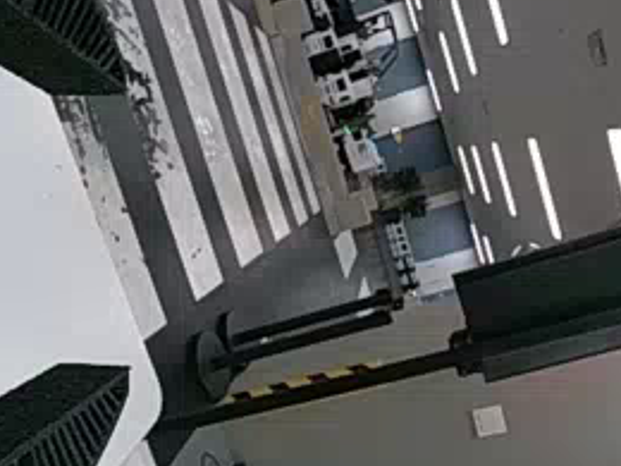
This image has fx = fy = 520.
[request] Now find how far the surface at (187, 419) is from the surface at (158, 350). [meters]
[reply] Roughly 0.55 m in a straight line.
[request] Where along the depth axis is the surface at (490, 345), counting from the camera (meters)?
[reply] 1.39 m from the camera.
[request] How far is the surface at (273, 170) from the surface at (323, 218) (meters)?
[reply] About 1.92 m apart.
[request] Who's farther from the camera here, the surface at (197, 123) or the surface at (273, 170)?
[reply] The surface at (273, 170) lies farther out.
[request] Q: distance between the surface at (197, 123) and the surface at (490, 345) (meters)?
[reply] 2.37 m or so.
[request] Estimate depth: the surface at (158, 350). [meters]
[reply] Looks like 2.09 m.
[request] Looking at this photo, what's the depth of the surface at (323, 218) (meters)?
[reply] Looks like 6.47 m.
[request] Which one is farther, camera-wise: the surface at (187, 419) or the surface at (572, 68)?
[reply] That's the surface at (572, 68).
